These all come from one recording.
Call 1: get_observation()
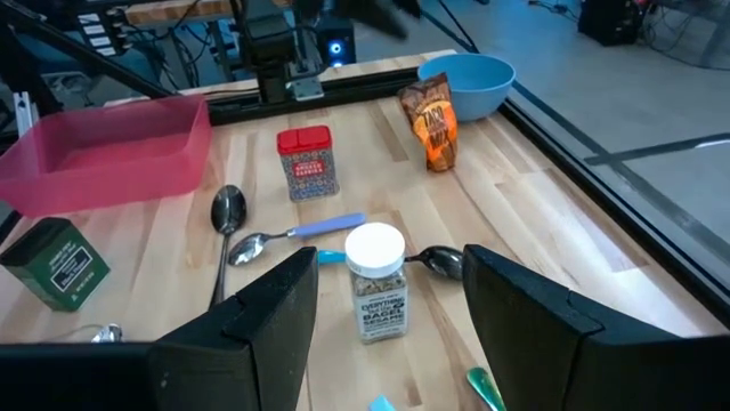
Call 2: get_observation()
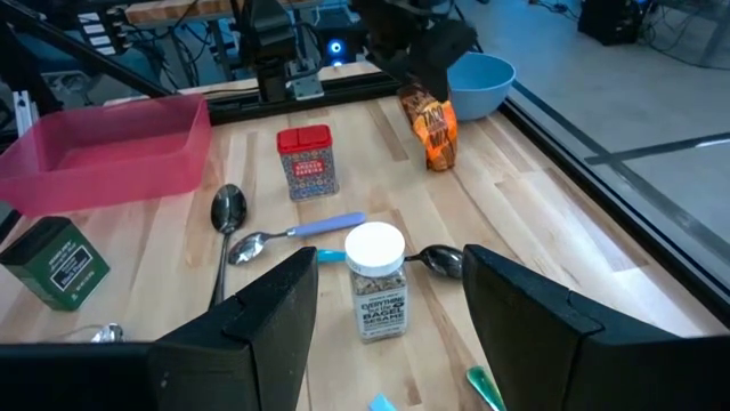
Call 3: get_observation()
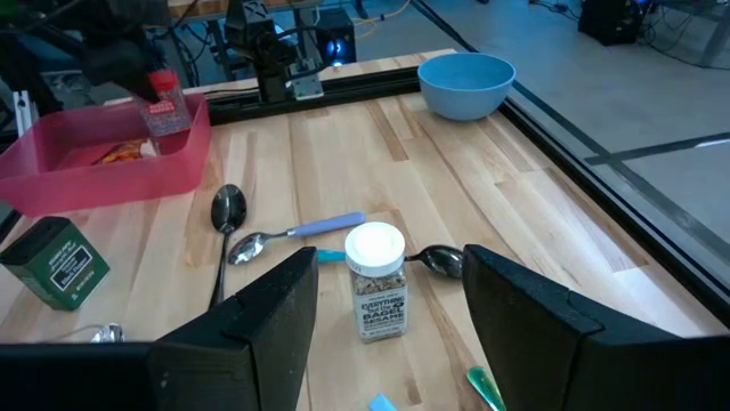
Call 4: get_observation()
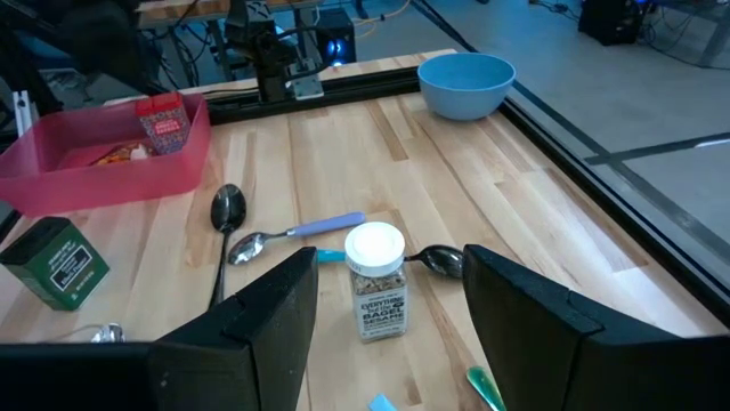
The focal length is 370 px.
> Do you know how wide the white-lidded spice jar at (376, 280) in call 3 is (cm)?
Probably around 4.2 centimetres.
